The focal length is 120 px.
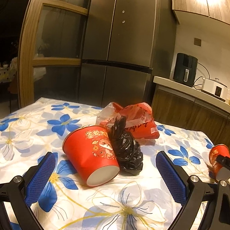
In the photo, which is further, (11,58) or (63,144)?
(11,58)

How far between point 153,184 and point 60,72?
121.9cm

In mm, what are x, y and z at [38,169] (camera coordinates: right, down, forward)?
(-56, 40, 72)

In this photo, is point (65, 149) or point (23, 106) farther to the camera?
point (23, 106)

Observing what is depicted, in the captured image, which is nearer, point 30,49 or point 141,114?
point 141,114

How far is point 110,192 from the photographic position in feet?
0.50

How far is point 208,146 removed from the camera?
1.161 feet

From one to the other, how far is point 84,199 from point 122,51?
90.6 cm

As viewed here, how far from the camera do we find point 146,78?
776 millimetres

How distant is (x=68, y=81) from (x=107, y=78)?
48.8 centimetres

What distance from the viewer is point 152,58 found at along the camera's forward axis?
2.450ft

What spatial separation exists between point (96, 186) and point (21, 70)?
1019 millimetres

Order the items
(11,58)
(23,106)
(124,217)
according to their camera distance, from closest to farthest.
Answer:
1. (124,217)
2. (23,106)
3. (11,58)

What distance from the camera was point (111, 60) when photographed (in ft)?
2.94

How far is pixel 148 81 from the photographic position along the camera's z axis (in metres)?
0.81

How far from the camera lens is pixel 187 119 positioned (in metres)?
0.78

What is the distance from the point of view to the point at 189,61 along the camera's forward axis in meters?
0.92

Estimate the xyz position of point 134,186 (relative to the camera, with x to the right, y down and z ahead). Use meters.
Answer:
(0.034, 0.113, 0.170)

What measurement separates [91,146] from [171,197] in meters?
0.16

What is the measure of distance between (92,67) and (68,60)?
0.850ft

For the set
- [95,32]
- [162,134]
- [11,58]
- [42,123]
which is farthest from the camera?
[11,58]

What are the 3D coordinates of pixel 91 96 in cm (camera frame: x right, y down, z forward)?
(-21.6, -17.4, 111.8)

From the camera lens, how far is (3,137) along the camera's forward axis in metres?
0.18
